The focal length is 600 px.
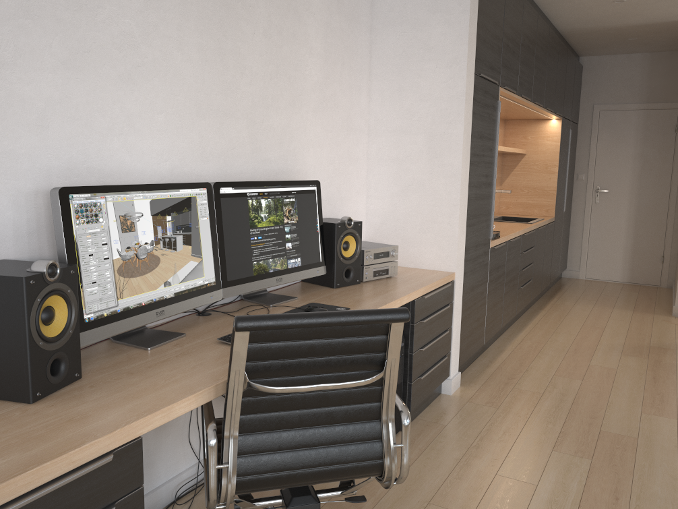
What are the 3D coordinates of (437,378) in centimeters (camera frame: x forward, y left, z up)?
(339, -56, -70)

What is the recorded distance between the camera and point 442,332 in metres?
3.40

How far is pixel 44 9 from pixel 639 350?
4473 millimetres

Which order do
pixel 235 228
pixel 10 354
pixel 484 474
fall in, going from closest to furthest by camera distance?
1. pixel 10 354
2. pixel 235 228
3. pixel 484 474

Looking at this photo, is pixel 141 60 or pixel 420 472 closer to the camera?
pixel 141 60

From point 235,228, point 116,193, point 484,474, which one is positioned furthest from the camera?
point 484,474

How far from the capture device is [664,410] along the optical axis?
135 inches

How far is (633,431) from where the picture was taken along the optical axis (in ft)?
10.3

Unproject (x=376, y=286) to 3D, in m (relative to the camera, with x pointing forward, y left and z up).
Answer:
(3.06, -0.19, -0.16)

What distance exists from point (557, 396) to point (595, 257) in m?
4.28

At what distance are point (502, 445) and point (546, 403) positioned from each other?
0.68 m

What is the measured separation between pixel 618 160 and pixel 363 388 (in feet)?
21.4

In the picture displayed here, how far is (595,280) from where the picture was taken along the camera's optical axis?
740 cm

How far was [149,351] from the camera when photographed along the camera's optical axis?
1.94 meters

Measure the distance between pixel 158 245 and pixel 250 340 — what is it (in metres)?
0.69

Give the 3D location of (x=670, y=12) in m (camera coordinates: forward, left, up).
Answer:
(5.10, -2.82, 2.06)

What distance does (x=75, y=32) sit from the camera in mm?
1850

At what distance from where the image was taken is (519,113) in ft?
18.7

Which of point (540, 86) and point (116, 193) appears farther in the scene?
point (540, 86)

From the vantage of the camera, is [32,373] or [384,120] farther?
[384,120]

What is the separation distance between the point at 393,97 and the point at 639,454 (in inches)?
91.2

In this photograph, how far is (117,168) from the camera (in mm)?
2038

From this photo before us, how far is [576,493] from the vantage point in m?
2.54
